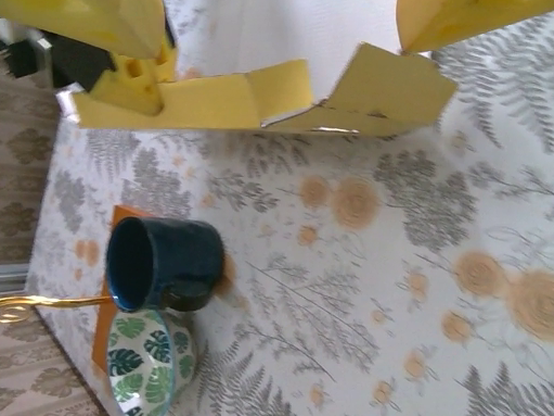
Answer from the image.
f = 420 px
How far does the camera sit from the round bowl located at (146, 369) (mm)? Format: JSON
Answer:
{"estimate_mm": 482}
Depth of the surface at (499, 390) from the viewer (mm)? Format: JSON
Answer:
{"estimate_mm": 265}
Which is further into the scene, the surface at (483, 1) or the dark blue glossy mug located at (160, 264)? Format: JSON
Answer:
{"estimate": "dark blue glossy mug located at (160, 264)"}
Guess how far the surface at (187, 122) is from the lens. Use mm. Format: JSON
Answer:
{"estimate_mm": 238}
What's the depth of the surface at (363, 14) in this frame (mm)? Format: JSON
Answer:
{"estimate_mm": 340}
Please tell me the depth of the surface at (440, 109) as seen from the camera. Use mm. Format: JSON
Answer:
{"estimate_mm": 266}
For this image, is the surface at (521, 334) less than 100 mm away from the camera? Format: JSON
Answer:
{"estimate": false}
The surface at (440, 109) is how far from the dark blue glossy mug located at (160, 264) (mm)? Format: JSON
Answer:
{"estimate_mm": 258}
